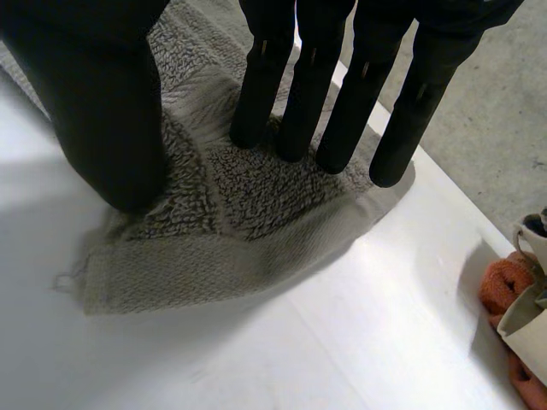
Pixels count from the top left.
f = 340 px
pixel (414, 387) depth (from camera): 150 millimetres
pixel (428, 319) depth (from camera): 196 millimetres
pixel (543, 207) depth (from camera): 521 millimetres
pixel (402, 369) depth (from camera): 153 millimetres
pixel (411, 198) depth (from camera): 325 millimetres
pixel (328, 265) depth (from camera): 168 millimetres
